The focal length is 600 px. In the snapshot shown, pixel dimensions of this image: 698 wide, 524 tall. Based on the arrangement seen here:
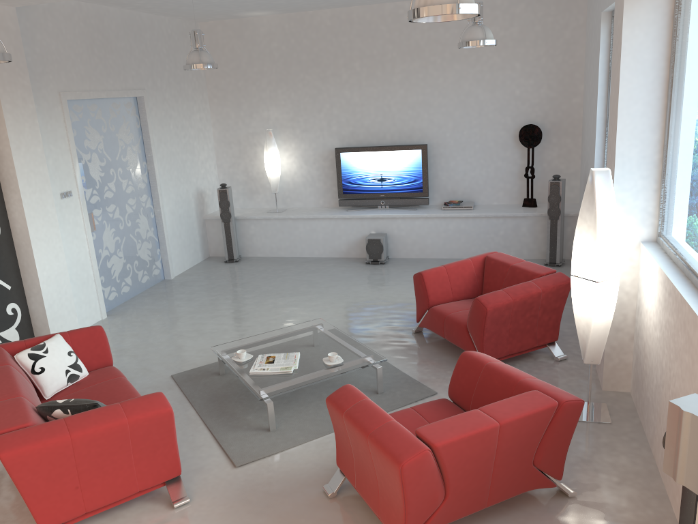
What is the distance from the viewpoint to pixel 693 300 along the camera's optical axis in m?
3.18

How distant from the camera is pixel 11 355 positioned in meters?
4.50

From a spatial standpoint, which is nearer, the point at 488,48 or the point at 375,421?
the point at 375,421

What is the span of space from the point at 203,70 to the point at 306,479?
7.20 m

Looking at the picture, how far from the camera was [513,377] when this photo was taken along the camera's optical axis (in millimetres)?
3536

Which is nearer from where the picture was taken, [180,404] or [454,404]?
[454,404]

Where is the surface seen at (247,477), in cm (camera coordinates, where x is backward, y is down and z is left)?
(-394, 140, 66)

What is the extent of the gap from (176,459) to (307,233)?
5.53 meters

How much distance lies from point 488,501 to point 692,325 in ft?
4.60

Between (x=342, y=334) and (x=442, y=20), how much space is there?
115 inches

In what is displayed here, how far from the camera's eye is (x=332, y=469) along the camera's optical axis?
3960 millimetres

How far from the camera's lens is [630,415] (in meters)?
4.36

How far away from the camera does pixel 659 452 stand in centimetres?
373

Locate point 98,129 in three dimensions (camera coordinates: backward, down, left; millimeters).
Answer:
(-7089, -1547, 2938)

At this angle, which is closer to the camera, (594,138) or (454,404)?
(454,404)

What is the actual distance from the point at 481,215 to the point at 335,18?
3.49 meters

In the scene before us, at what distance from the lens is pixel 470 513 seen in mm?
3228

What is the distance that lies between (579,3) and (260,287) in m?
5.50

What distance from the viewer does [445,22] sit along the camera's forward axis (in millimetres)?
8258

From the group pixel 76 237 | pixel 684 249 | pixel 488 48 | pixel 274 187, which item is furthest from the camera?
pixel 274 187

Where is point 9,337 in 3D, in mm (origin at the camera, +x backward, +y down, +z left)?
(-5748, 716, 3231)

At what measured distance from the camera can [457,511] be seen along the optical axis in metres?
3.16

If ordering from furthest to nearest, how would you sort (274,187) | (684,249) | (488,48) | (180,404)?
(274,187) → (488,48) → (180,404) → (684,249)
